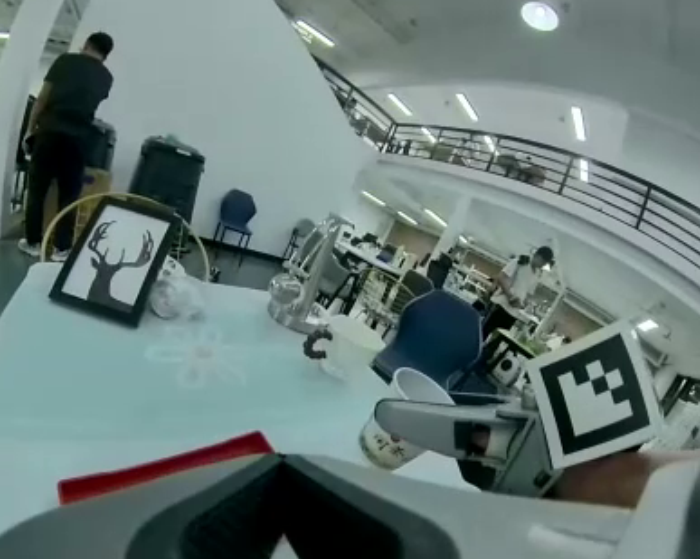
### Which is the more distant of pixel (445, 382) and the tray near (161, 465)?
Pixel (445, 382) is further away.

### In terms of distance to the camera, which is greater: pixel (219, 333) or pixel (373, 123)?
That would be pixel (373, 123).

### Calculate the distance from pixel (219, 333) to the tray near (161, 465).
Just about 26.5cm.

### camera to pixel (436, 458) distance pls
About 37.8cm.

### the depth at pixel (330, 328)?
About 44.6cm.

